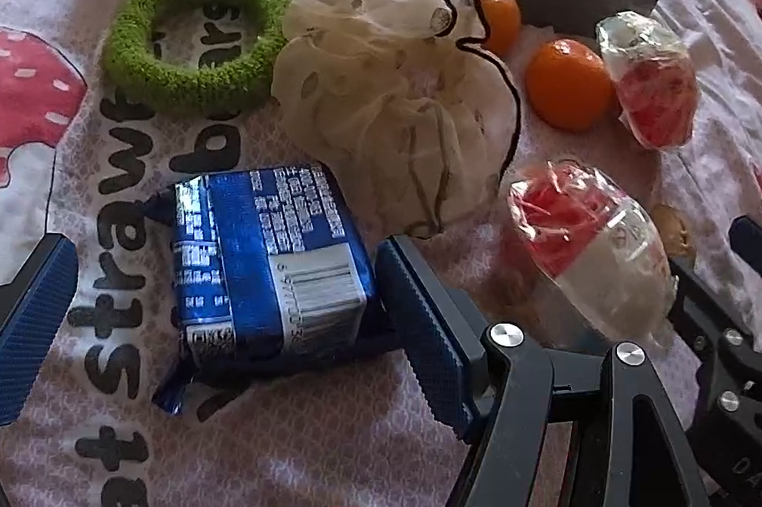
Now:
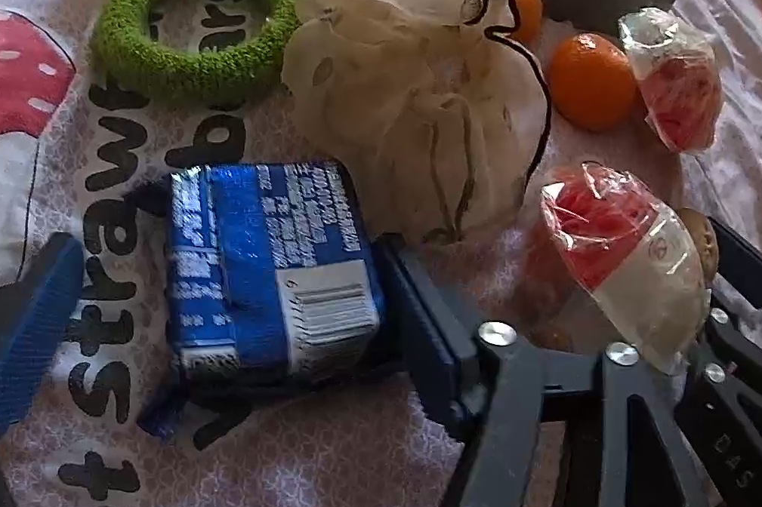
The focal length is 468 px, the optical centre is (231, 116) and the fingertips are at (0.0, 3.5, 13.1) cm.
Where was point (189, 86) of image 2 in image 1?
[189, 99]
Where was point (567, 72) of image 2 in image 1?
[544, 76]
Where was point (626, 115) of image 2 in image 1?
[604, 115]
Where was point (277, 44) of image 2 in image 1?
[267, 60]
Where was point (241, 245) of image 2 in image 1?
[237, 237]
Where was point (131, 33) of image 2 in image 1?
[136, 52]
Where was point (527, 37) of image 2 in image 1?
[504, 45]
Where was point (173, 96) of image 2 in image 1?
[175, 108]
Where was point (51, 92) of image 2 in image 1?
[66, 106]
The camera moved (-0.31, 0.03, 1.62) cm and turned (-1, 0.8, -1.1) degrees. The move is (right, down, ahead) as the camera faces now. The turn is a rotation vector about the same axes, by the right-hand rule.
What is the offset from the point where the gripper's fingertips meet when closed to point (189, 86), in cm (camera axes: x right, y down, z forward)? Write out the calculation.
In image 1: (189, 99)
Lens distortion: small
Without the rotation = (189, 99) rotated by (1, -0.8, 1.1) degrees = (183, 90)
Disparity in x = 183 - 189 = -6 px, too small to triangulate
Depth by eye: about 13.6 cm
Right of the camera = (x - centre x) * depth / focal length = (189 - 231) * 13.6 / 468 = -1.2 cm
Down from the camera = (y - centre y) * depth / focal length = (86 - 116) * 13.6 / 468 = -0.9 cm
Offset = (right, down, depth) - fingertips = (-1.2, -0.9, 13.6) - (0.0, 3.5, 13.1) = (-1.2, -4.4, 0.5) cm
Between the fingers? no
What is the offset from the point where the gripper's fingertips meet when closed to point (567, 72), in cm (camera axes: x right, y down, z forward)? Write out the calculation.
In image 1: (544, 76)
Lens distortion: too large to triangulate
Depth by eye: about 14.6 cm
Right of the camera: about 13.0 cm
Down from the camera: about -1.7 cm
Offset = (right, down, depth) - fingertips = (13.0, -1.7, 14.6) - (0.0, 3.5, 13.1) = (13.0, -5.2, 1.5) cm
Between the fingers? no
